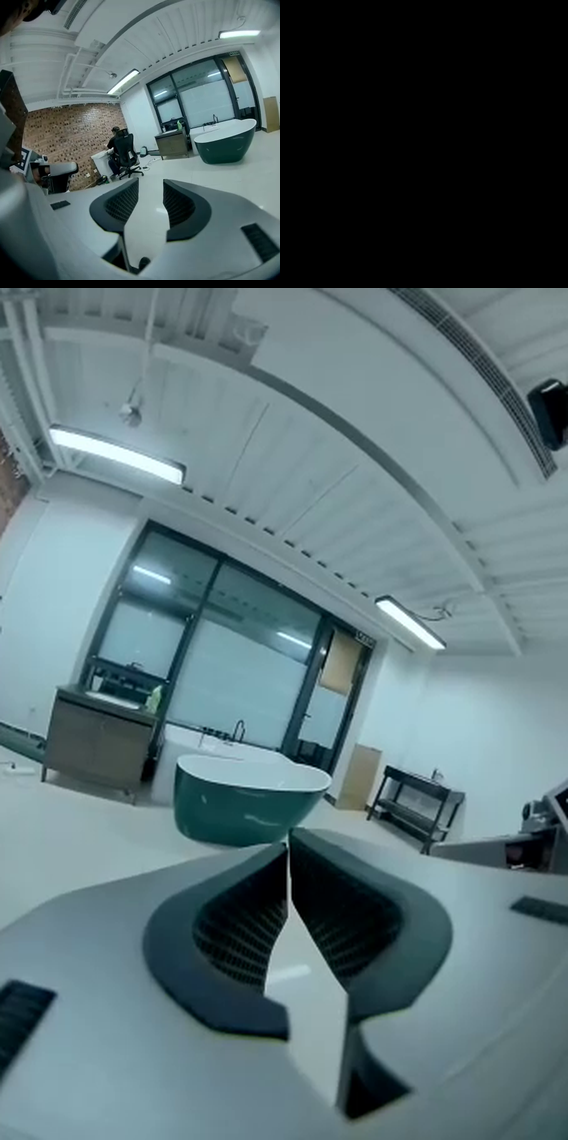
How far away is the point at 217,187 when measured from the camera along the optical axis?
0.743 meters

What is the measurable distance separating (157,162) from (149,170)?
0.370 meters

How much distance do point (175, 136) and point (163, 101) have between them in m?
1.478

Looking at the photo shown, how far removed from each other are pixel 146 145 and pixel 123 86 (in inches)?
97.77

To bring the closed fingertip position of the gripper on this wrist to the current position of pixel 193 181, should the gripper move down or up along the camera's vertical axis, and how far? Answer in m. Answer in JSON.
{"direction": "down", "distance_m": 0.643}

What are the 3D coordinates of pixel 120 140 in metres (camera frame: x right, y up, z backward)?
(-0.398, -0.006, -1.645)

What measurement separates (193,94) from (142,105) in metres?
1.759

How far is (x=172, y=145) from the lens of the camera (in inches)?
77.75

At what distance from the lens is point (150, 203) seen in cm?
105.2

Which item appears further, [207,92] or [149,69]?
[149,69]

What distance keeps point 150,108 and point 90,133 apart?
2.035 metres

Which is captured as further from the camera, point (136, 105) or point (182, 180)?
point (136, 105)

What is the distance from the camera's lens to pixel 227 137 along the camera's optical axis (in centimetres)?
84.8

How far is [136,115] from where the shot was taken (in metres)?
3.089

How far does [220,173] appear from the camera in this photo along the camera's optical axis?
930 millimetres

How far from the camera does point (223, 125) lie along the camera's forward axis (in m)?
1.638

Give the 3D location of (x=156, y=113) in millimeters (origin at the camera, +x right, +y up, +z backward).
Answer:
(593, 951, -2878)

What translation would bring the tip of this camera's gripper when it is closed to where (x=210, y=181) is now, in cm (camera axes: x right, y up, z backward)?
(105.1, -59.6, -80.2)

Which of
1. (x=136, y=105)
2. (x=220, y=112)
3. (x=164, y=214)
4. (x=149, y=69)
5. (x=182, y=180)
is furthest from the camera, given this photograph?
(x=136, y=105)

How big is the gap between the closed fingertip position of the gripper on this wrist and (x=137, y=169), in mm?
2306

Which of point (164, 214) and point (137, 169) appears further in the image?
point (137, 169)

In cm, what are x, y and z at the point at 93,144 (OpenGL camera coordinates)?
(-140.0, -13.8, -235.4)

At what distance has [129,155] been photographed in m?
1.799

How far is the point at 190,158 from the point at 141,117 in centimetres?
213.6

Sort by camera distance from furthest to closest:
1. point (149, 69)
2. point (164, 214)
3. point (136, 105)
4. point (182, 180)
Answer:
point (136, 105)
point (149, 69)
point (182, 180)
point (164, 214)

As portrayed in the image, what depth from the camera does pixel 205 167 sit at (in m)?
1.238

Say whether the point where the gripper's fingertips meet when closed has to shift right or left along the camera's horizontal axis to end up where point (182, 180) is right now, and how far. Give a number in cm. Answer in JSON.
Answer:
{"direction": "right", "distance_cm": 72.6}
